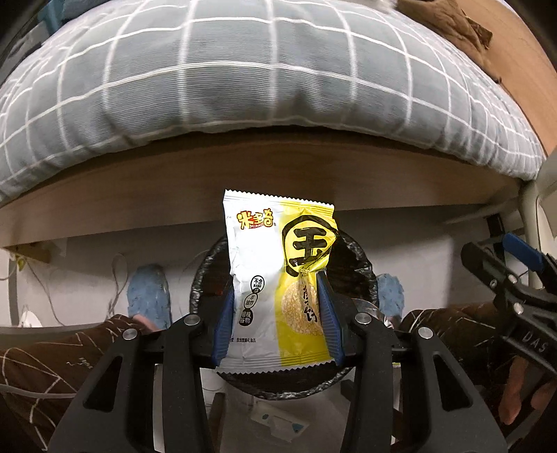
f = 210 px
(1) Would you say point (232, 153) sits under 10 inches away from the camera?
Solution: Yes.
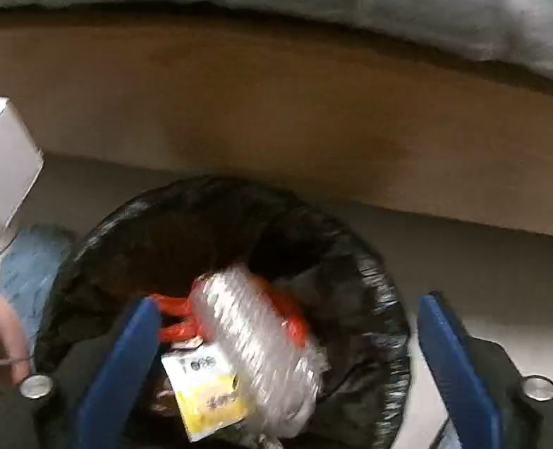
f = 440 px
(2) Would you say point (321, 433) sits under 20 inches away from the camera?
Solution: Yes.
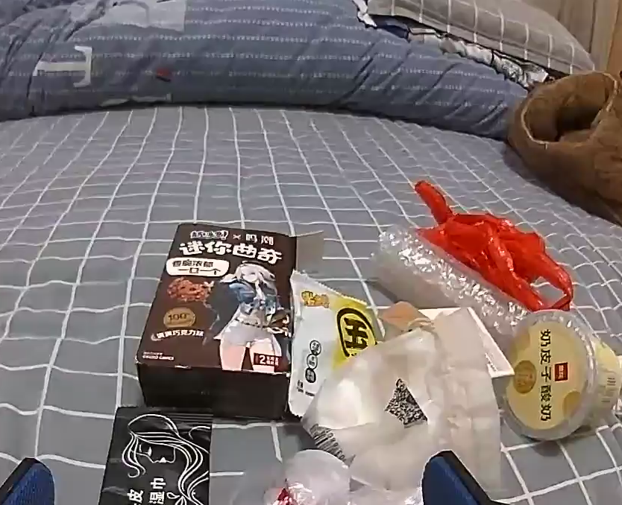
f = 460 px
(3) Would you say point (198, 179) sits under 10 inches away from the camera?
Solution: No.
